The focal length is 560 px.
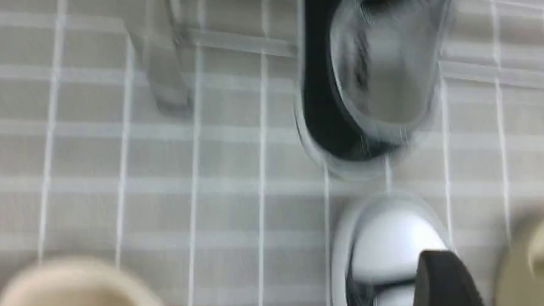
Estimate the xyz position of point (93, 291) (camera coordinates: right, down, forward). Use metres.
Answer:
(-0.109, 0.084, 0.349)

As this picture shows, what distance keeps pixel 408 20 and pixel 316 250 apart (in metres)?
0.183

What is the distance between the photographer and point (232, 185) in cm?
40.3

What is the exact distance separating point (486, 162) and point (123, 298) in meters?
0.286

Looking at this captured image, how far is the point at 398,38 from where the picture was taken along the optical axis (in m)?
0.303

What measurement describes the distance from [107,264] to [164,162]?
0.255ft

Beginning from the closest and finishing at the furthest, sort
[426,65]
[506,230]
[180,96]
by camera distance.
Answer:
1. [426,65]
2. [180,96]
3. [506,230]

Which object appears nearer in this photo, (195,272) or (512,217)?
(195,272)

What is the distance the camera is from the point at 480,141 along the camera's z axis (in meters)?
0.437

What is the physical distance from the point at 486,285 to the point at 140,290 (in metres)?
0.251

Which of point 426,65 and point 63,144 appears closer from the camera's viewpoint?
point 426,65

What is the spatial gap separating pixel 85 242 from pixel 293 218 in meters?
0.142

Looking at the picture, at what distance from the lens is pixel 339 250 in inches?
15.55

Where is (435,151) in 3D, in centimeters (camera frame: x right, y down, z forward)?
(12.8, -0.1, 43.0)

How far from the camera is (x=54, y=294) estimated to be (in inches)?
13.54

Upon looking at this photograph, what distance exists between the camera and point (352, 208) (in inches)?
16.23

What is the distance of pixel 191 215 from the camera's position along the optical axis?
1.296 feet

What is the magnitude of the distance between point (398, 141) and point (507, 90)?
0.677ft

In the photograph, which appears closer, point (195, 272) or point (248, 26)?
point (195, 272)

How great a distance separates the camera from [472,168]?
1.415 feet

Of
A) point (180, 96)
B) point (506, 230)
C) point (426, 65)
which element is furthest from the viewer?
point (506, 230)

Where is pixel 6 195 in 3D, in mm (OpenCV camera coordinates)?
(-174, 28, 382)

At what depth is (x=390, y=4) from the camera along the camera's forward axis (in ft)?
0.955
